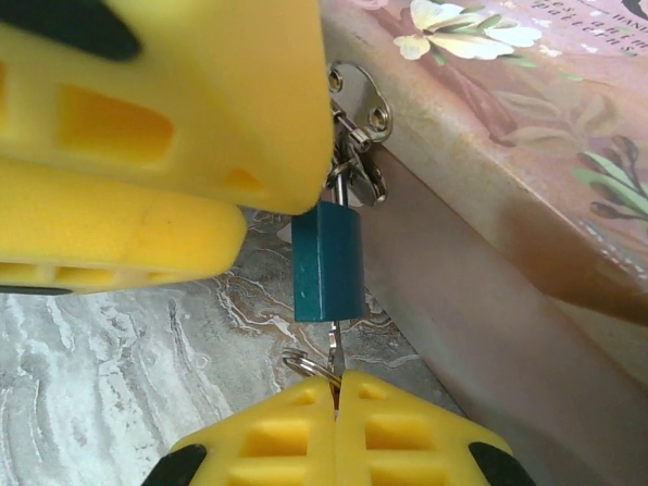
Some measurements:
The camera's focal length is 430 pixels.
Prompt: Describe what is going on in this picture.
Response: Yellow gripper fingers reach in from the left and the bottom, and the bottom pair holds a key that is in a teal padlock. The padlock hangs from a metal latch on a pink box with a floral design. The box rests on a grey marbled surface.

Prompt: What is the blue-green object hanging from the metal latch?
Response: It is a small padlock.

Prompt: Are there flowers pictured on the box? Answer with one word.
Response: Yes

Prompt: Between the shiny metal hasp seen at (362, 96) and the pink illustrated box seen at (547, 128), which is further from where the shot was taken? Answer in JSON.
Response: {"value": "shiny metal hasp"}

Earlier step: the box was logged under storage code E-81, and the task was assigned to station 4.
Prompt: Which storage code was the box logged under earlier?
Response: The box was logged under storage code E-81.

